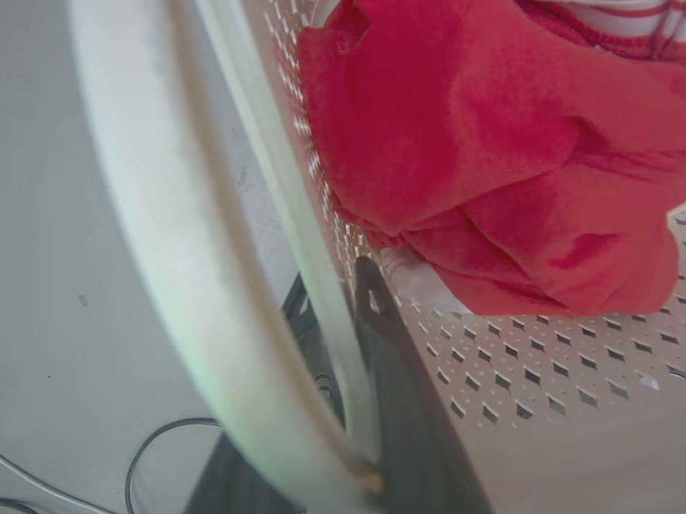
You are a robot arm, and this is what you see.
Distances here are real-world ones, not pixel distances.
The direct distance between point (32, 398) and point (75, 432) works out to 0.065m.
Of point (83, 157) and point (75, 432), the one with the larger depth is point (75, 432).
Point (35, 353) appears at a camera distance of 0.405m.
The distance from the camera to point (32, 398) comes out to 0.419m.
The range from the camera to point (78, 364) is 0.408m.
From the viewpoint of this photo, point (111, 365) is 0.407m away.
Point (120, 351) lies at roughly 0.403m from the camera.
